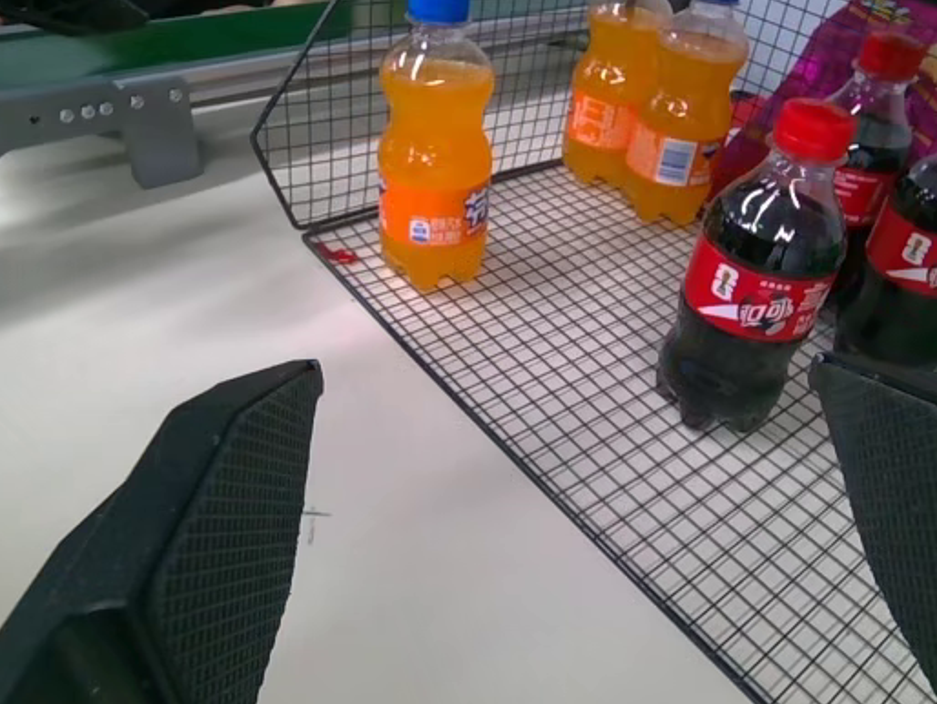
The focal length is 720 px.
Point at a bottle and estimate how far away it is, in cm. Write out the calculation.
Location: (431, 141)
Edges: (383, 134), (485, 134)
Span in the image = 485 - 383 = 102 px
True span ≈ 5.3 cm
Depth = focal length · true span / span in the image = 720 · 5.3 / 102 = 37.4 cm
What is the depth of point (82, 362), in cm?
34.6
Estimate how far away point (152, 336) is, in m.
0.364
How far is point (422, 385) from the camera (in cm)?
35.7
